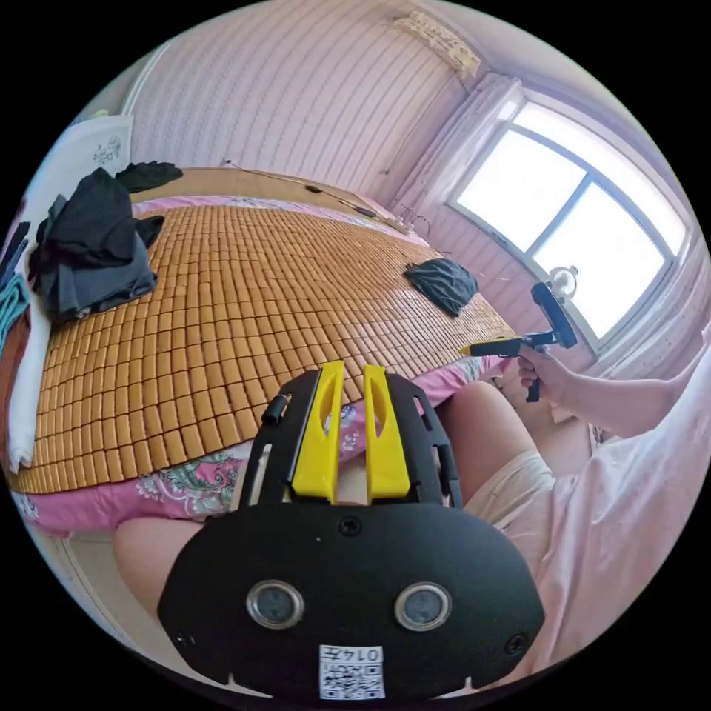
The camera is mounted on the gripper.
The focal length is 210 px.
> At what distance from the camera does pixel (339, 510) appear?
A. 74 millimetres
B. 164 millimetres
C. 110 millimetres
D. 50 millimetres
D. 50 millimetres
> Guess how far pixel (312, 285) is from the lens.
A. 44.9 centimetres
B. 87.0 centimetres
A. 44.9 centimetres
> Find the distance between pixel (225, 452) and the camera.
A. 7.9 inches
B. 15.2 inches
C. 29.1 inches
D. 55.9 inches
A. 7.9 inches
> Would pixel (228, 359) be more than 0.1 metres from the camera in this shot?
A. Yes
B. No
A. Yes
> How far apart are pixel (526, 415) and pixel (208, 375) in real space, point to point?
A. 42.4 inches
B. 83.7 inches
B. 83.7 inches
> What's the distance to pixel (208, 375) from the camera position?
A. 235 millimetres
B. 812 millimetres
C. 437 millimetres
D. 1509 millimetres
A. 235 millimetres
